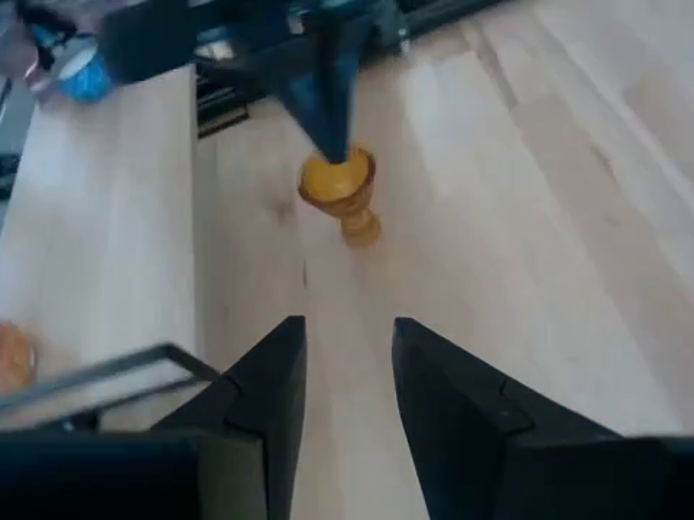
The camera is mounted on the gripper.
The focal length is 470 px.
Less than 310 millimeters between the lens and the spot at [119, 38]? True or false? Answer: true
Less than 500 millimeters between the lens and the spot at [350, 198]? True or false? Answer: true
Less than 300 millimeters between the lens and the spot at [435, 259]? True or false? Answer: false
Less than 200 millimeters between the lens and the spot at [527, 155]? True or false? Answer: false
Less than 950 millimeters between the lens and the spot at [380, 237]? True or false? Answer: true
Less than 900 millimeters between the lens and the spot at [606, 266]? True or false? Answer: true
